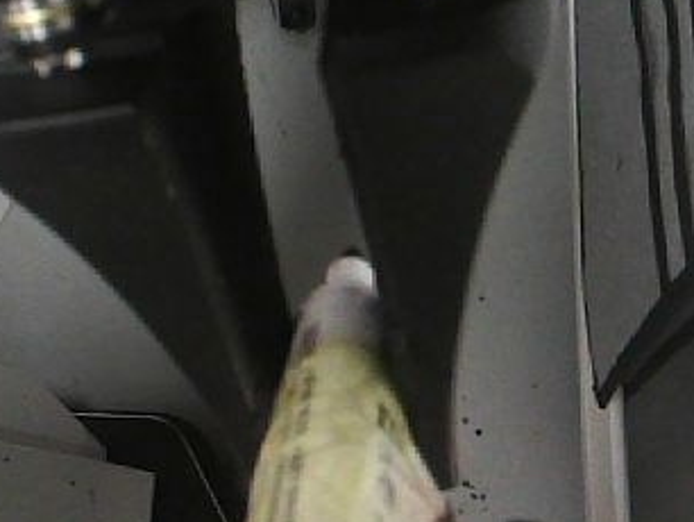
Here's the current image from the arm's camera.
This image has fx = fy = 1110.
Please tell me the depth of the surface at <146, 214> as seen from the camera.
roughly 12.8 cm

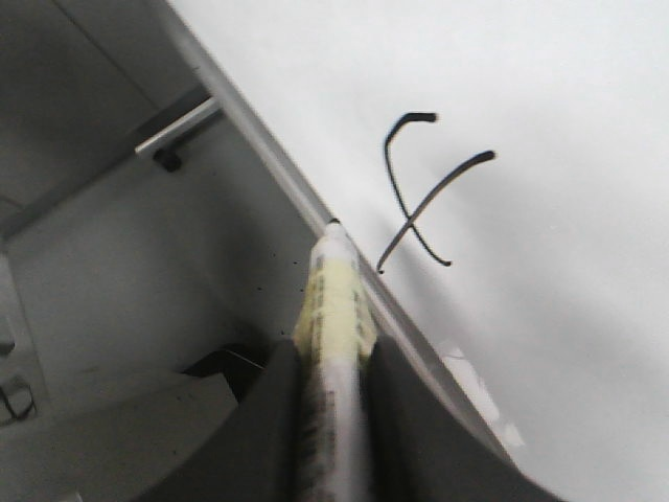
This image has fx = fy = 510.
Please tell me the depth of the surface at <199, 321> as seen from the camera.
roughly 115.8 cm

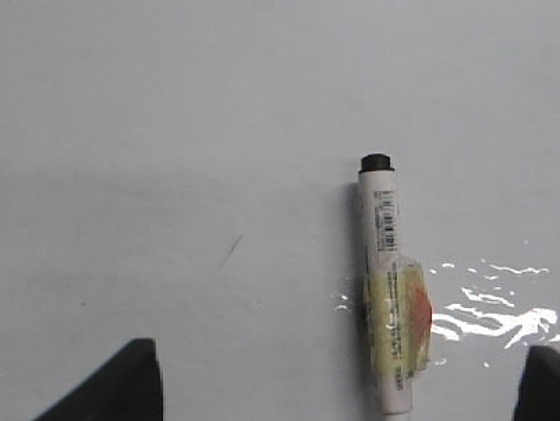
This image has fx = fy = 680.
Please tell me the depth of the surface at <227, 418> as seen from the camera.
roughly 30.4 cm

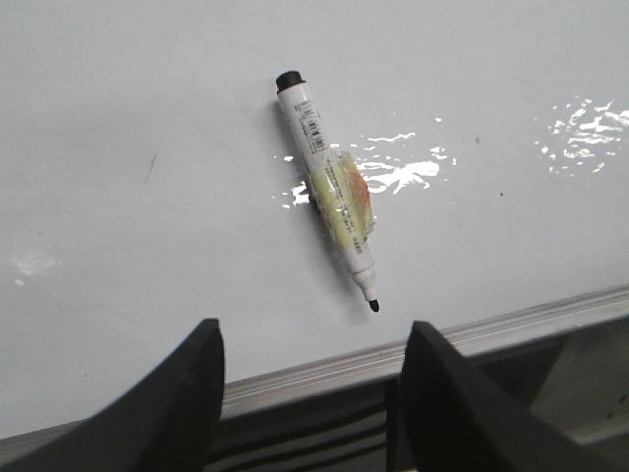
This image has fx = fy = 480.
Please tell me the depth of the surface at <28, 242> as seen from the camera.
roughly 25.4 cm

